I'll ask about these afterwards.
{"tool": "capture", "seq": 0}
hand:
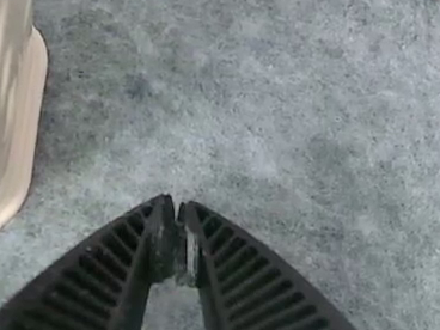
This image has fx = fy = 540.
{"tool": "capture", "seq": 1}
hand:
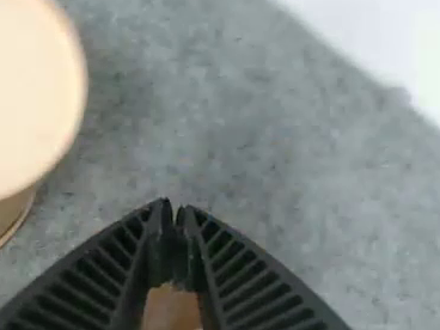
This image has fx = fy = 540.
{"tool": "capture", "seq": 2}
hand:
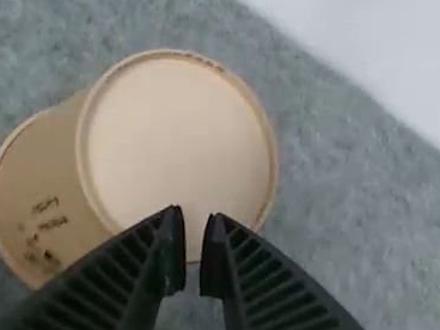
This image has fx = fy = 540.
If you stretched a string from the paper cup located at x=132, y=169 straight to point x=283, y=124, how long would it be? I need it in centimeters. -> approx. 13.4 centimeters
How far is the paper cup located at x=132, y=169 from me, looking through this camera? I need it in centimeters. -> approx. 14.6 centimeters
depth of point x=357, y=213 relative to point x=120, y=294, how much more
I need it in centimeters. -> approx. 17.0 centimeters
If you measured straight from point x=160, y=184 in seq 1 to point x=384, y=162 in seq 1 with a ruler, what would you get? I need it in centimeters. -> approx. 12.9 centimeters
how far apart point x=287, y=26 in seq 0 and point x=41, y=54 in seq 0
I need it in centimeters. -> approx. 9.0 centimeters
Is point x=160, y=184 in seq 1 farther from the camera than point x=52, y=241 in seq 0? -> yes
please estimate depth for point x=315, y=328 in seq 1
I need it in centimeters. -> approx. 9.4 centimeters
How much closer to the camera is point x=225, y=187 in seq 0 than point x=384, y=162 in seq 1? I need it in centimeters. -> 11.1 centimeters
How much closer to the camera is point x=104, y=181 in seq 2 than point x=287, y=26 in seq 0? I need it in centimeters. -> 5.8 centimeters
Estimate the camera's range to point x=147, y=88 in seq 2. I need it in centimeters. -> approx. 15.3 centimeters
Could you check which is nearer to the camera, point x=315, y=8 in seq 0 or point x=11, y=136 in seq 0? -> point x=11, y=136 in seq 0
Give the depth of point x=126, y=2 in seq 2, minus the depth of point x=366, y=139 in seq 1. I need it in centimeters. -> -4.4 centimeters
